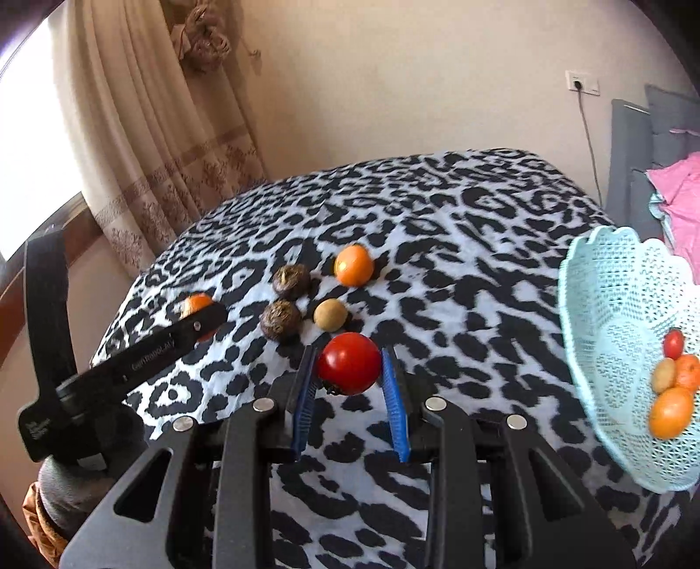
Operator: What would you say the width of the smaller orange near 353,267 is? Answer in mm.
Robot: About 37 mm across.
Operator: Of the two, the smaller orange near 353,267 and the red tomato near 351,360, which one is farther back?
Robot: I think the smaller orange.
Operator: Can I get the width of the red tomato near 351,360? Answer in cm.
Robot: Probably around 2.7 cm.
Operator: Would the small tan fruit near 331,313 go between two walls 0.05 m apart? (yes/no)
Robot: yes
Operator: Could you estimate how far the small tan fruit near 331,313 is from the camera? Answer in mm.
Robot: Depth: 218 mm.
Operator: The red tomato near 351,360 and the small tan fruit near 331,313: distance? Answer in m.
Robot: ~0.108 m
